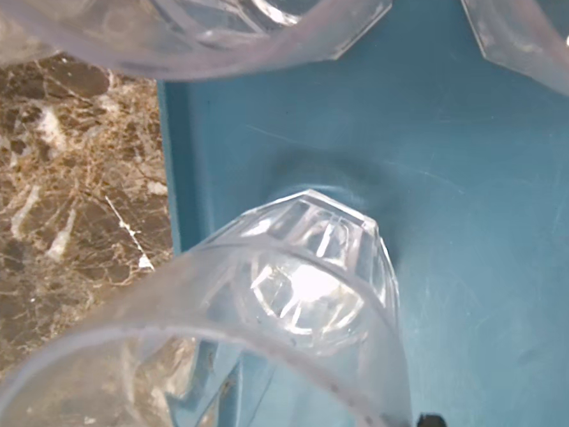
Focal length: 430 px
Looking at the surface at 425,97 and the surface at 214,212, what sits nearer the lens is the surface at 425,97.
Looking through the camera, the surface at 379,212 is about 16.5 cm away.
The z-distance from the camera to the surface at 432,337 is 17.3 cm.
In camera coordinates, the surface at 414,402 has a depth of 18.2 cm.
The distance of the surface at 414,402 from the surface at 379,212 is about 8.2 cm.
